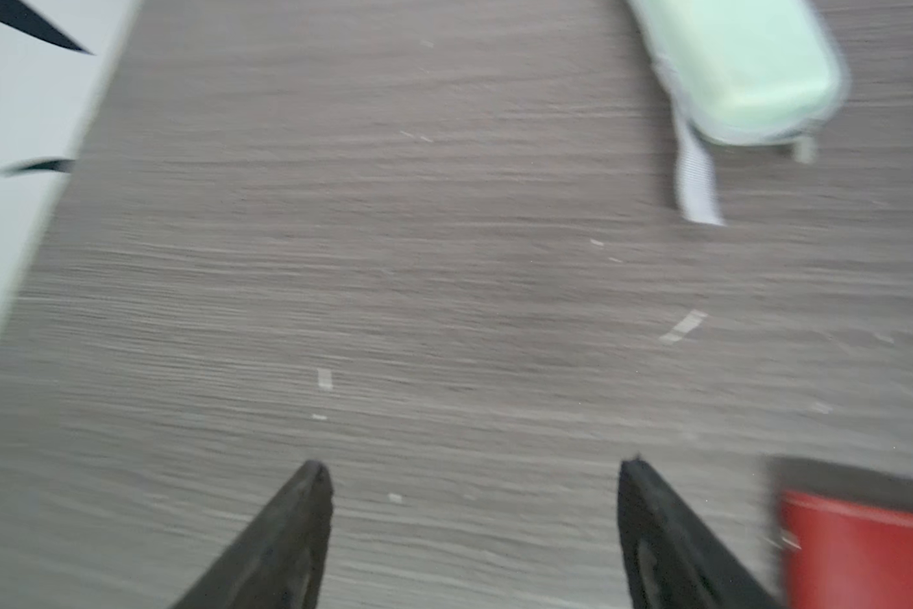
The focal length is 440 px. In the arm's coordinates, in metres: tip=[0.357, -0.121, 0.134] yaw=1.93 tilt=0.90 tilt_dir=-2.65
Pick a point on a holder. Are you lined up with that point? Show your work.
Holder: pixel (910, 576)
Going straight down, the gripper lands at: (501, 475)
Offset right in the picture ≈ 0.145 m
Offset up in the picture ≈ -0.031 m
Picture right, in the arm's axes = (cos(yaw), sin(yaw)) = (cos(1.93), sin(1.93)) = (-0.352, 0.936)
Picture up, in the arm's axes = (-sin(yaw), cos(yaw)) = (-0.936, -0.352)
Move = offset right · picture right + offset up · picture up = 0.145 · (-0.352, 0.936) + (-0.031) · (-0.936, -0.352) = (-0.022, 0.147) m
New position = tip + move = (0.357, -0.121) + (-0.022, 0.147) = (0.335, 0.026) m
Distance to move = √((-0.022)² + 0.147²) = 0.149 m
Lined up (within 0.02 m)? 0.149 ≥ 0.02, so no
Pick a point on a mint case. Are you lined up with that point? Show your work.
Mint case: pixel (722, 4)
Going straight down, the gripper lands at: (501, 475)
Offset right in the picture ≈ 0.121 m
Offset up in the picture ≈ 0.196 m
Picture right, in the arm's axes = (cos(yaw), sin(yaw)) = (cos(1.93), sin(1.93)) = (-0.352, 0.936)
Picture up, in the arm's axes = (-sin(yaw), cos(yaw)) = (-0.936, -0.352)
Move = offset right · picture right + offset up · picture up = 0.121 · (-0.352, 0.936) + 0.196 · (-0.936, -0.352) = (-0.226, 0.044) m
New position = tip + move = (0.357, -0.121) + (-0.226, 0.044) = (0.131, -0.077) m
Distance to move = √((-0.226)² + 0.044²) = 0.230 m
Lined up (within 0.02 m)? 0.230 ≥ 0.02, so no
